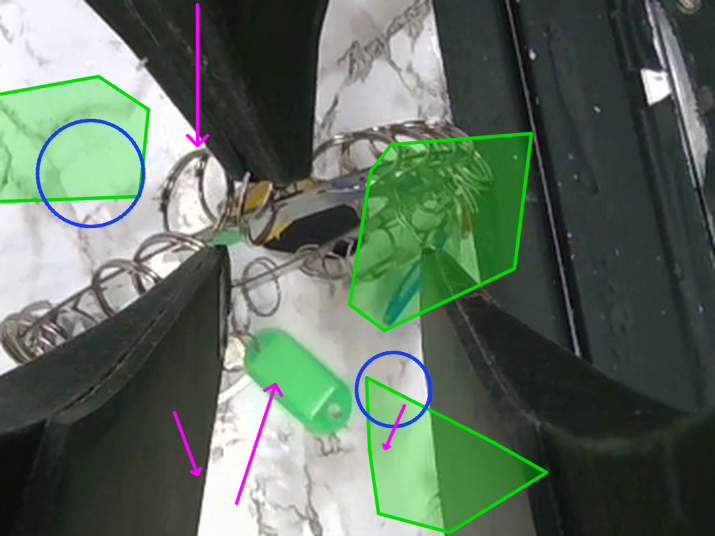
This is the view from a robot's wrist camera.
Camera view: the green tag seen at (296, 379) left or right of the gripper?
left
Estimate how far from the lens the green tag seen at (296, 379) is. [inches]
11.8
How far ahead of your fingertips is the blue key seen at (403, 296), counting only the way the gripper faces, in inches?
3.0
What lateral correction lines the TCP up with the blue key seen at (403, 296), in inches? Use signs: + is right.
1.0
